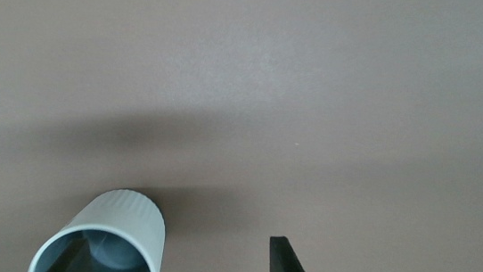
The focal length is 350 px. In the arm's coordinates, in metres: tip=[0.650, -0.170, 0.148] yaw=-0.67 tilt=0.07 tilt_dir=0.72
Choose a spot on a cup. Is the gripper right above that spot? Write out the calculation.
Cup: at (122, 225)
Spot straight below the gripper: (187, 180)
Gap right in the picture ≈ -0.041 m
Gap up in the picture ≈ -0.011 m
Picture right, in the arm's axes = (cos(yaw), sin(yaw)) = (cos(-0.67), sin(-0.67)) = (0.784, -0.621)
Picture up, in the arm's axes = (-sin(yaw), cos(yaw)) = (0.621, 0.784)
Move = gap right × picture right + gap up × picture up = -0.041 × (0.784, -0.621) + (-0.011) × (0.621, 0.784) = (-0.039, 0.017) m
New position = tip + move = (0.650, -0.170) + (-0.039, 0.017) = (0.611, -0.153) m
Distance to move = √((-0.039)² + 0.017²) = 0.043 m
Lined up (within 0.02 m)? 0.043 ≥ 0.02, so no
